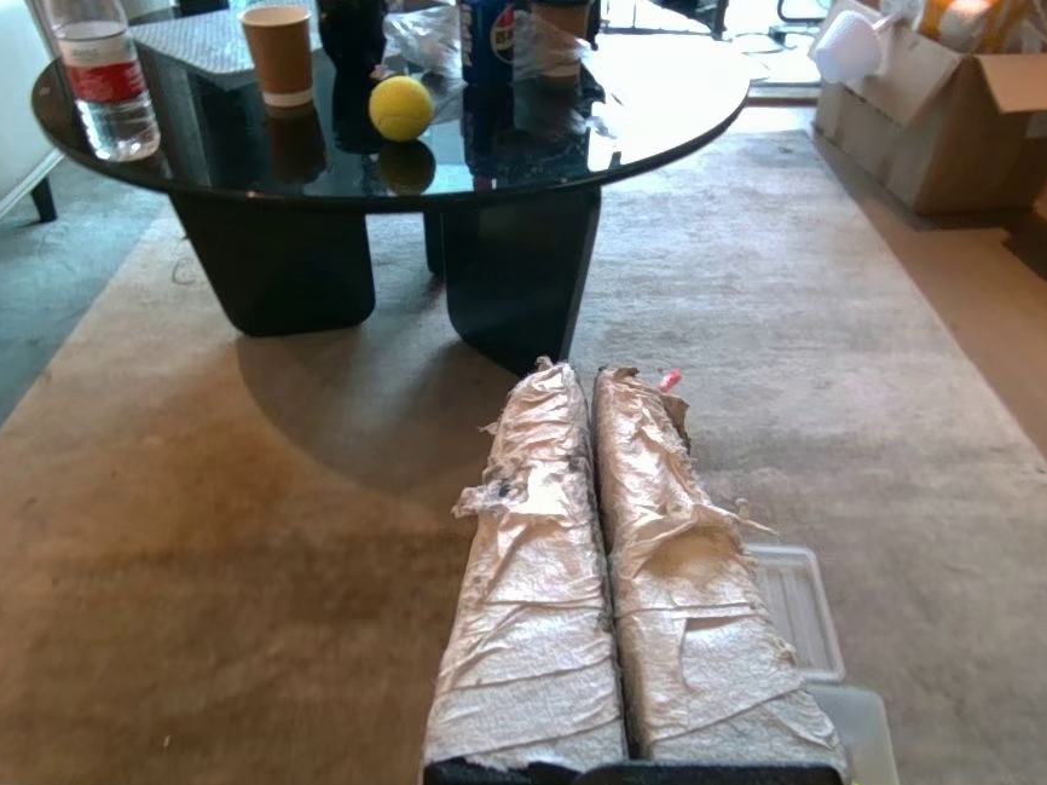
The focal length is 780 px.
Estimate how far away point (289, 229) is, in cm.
118.6
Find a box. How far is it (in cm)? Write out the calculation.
Location: (954, 125)
Edge pixels: (957, 212), (976, 54)
Size in pixels = sqrt((976 - 957)^2 + (212 - 54)^2) = 159 px
Actual size ≈ 32.7 cm
Depth = focal length * actual size / size in pixels = 780 * 32.7 / 159 = 160.4 cm
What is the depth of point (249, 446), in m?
1.126
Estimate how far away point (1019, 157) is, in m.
1.637
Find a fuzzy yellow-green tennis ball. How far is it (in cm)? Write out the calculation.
Location: (400, 107)
Edge pixels: (369, 109), (432, 109)
Size in pixels = 432 - 369 = 63 px
Actual size ≈ 6.7 cm
Depth = focal length * actual size / size in pixels = 780 * 6.7 / 63 = 83.0 cm
